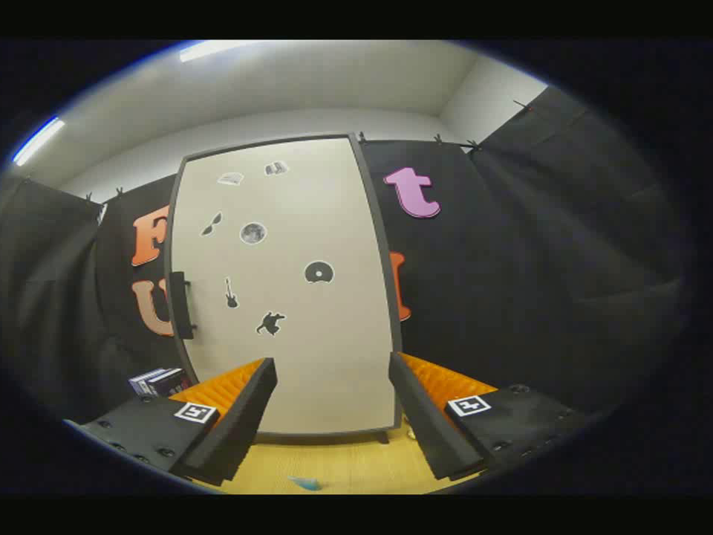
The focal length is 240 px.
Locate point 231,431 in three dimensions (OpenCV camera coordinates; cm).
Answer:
(-4.2, 6.7, 5.9)

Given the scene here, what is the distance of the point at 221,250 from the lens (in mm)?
363

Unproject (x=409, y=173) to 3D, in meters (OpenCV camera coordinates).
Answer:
(0.218, -0.426, 0.888)

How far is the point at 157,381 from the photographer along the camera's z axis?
0.423 m

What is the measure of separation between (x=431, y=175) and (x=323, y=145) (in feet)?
2.010

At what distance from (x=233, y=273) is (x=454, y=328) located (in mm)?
758

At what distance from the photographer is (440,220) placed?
2.853ft

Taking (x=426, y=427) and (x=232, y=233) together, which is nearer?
(x=426, y=427)

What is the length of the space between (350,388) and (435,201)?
80.0 cm

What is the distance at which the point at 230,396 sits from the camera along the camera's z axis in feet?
0.272

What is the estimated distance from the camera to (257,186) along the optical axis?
0.395 metres

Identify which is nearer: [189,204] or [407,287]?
[189,204]

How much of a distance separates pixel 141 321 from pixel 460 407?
1.152 m

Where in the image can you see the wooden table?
(330, 464)

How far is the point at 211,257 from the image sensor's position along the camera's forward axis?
0.358m

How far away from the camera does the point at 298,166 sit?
415mm

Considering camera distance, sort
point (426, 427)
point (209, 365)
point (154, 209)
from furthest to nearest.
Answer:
point (154, 209) > point (209, 365) > point (426, 427)

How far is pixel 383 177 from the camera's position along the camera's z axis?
0.876 m
